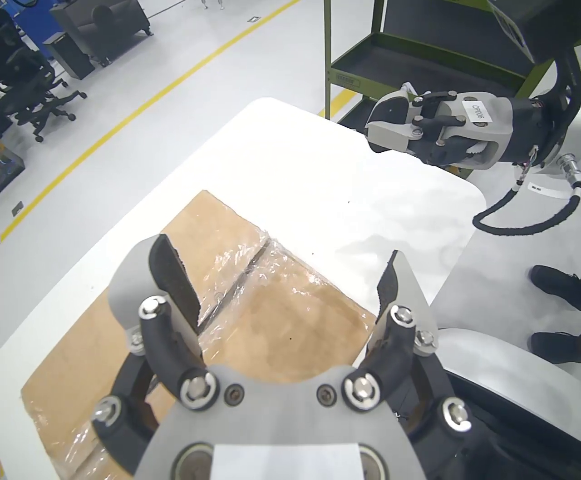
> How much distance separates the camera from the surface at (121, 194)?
About 56.7 inches.
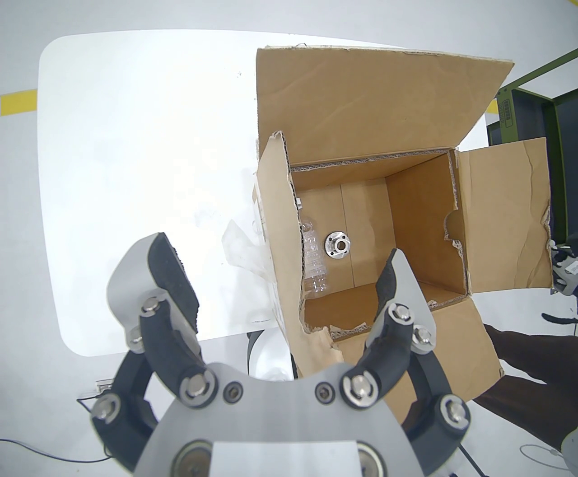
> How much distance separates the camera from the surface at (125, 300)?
About 3.3 inches.
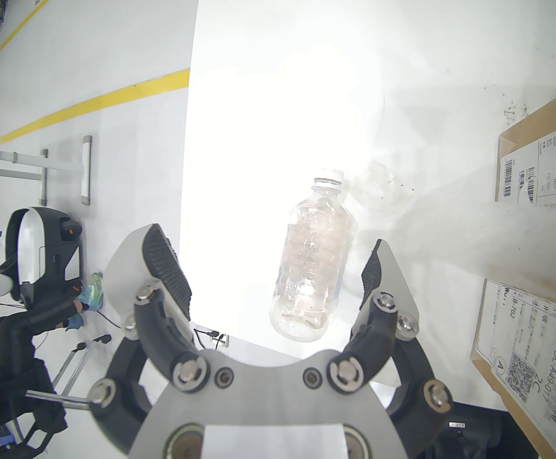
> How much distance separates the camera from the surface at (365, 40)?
About 8.9 inches.
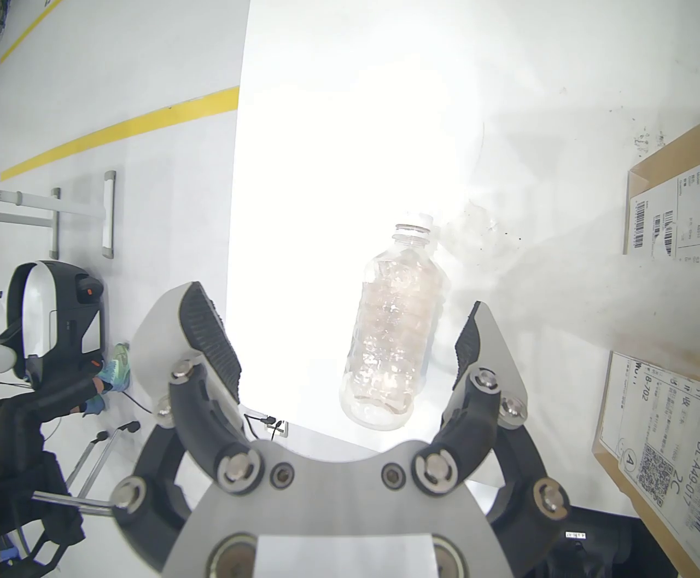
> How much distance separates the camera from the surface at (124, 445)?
About 55.8 inches.
